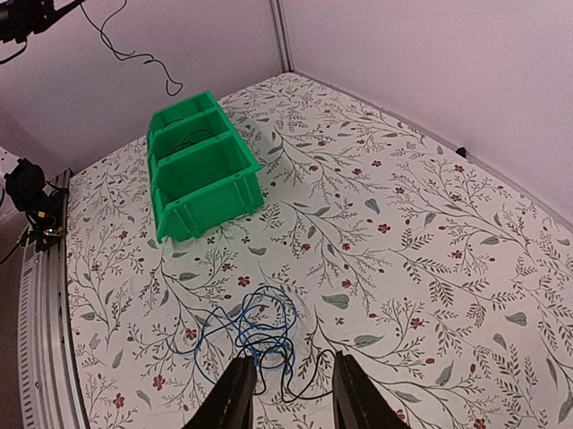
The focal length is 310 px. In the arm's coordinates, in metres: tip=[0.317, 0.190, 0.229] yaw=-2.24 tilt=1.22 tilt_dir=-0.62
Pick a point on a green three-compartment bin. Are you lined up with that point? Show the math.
Green three-compartment bin: at (203, 169)
Where the gripper would land, going straight down: (323, 421)
Offset right in the picture: about -0.166 m
Offset up in the picture: about 0.375 m
Picture right, in the arm's axes = (cos(yaw), sin(yaw)) = (cos(-2.24), sin(-2.24)) = (-0.620, -0.784)
Picture up, in the arm's axes = (-sin(yaw), cos(yaw)) = (0.784, -0.620)
Move = offset right * picture right + offset up * picture up = -0.166 * (-0.620, -0.784) + 0.375 * (0.784, -0.620) = (0.397, -0.102) m
Goal = tip + move = (0.317, 0.190) + (0.397, -0.102) = (0.714, 0.088) m
Length of the move = sqrt(0.397^2 + (-0.102)^2) = 0.410 m
Lined up (within 0.02 m)? 0.410 >= 0.02, so no
